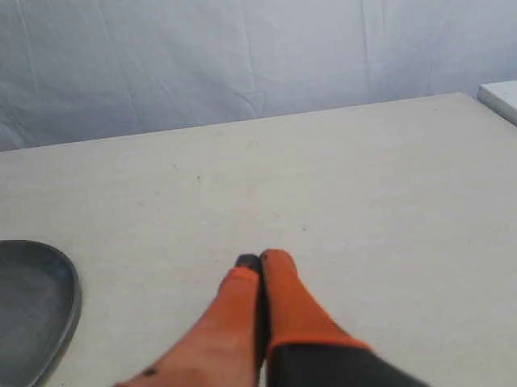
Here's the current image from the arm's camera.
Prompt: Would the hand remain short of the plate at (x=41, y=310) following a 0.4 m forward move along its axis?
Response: Nope

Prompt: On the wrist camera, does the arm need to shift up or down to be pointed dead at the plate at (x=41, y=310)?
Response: Down

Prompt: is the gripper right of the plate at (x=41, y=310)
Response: Yep

